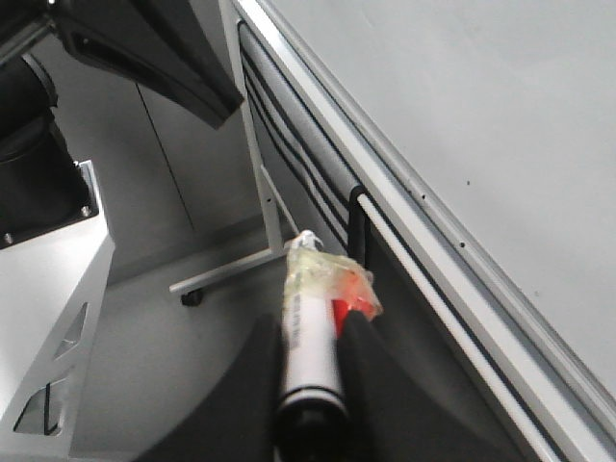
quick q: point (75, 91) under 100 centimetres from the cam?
yep
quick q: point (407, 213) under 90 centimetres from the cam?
yep
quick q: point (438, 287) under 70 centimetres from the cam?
yep
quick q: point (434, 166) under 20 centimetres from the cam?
nope
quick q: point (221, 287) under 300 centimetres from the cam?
yep
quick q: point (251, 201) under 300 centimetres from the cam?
yep
